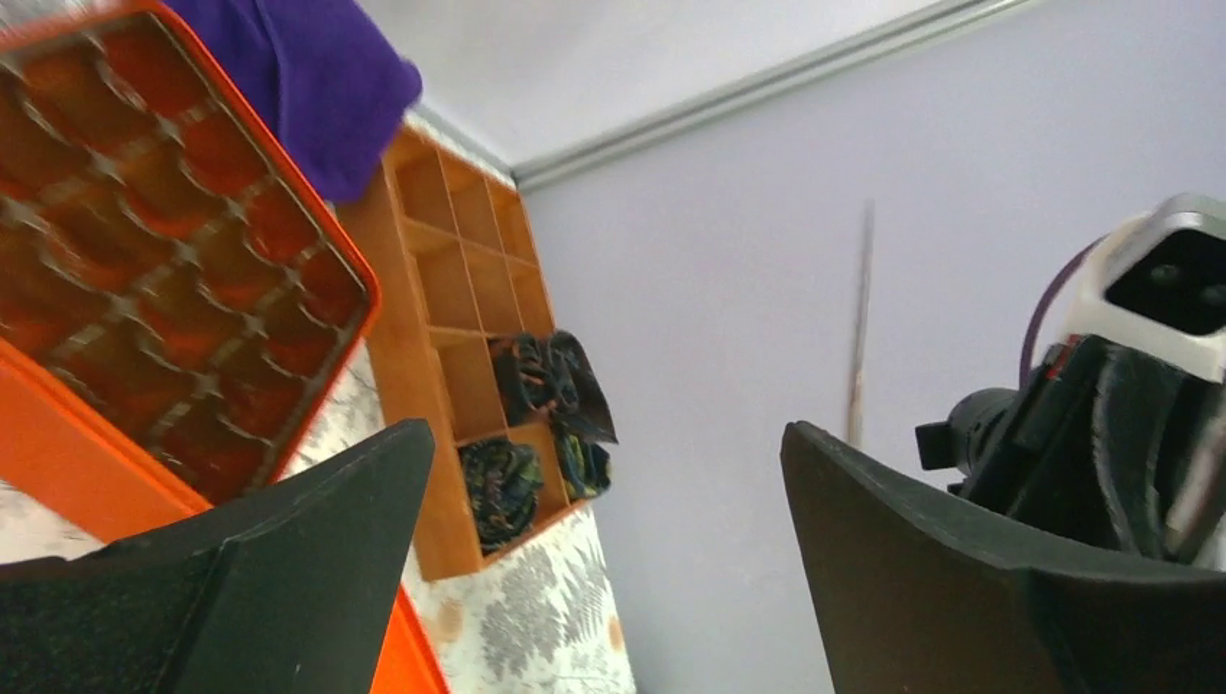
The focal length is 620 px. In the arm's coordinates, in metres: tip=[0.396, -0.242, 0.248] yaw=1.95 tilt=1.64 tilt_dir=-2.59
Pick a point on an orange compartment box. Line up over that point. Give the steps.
Orange compartment box: pixel (190, 289)
Spot straight below the gripper: (58, 591)
Offset right in the picture ≈ -0.032 m (measured parallel to the ground, though from here the point appears right of the landing spot)
Offset up in the picture ≈ 0.133 m
Picture right, in the arm's axes = (cos(yaw), sin(yaw)) = (cos(1.95), sin(1.95)) = (-0.370, 0.929)
Picture up, in the arm's axes = (-sin(yaw), cos(yaw)) = (-0.929, -0.370)
Move = offset right · picture right + offset up · picture up = -0.032 · (-0.370, 0.929) + 0.133 · (-0.929, -0.370) = (-0.112, -0.079) m
New position = tip + move = (0.396, -0.242) + (-0.112, -0.079) = (0.284, -0.321) m
Length of the move = √((-0.112)² + (-0.079)²) = 0.137 m
Already lined up (within 0.02 m)? 0.137 ≥ 0.02, so no
